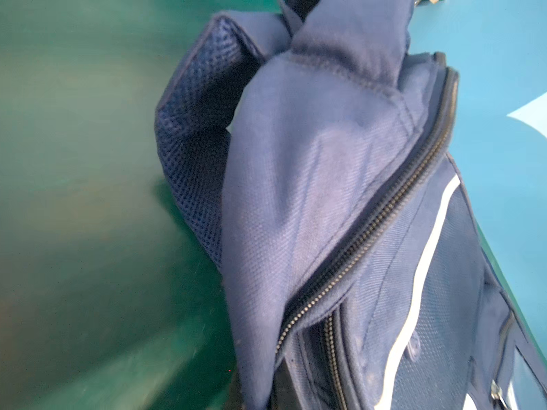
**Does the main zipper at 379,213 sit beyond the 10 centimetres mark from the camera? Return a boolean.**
False

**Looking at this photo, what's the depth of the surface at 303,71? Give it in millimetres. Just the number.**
72

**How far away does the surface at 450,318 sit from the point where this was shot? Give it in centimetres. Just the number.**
18.8

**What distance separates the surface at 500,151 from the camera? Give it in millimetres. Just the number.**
377

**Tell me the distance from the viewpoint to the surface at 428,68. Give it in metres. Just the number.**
0.095

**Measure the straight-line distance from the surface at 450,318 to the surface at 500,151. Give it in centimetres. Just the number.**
32.3

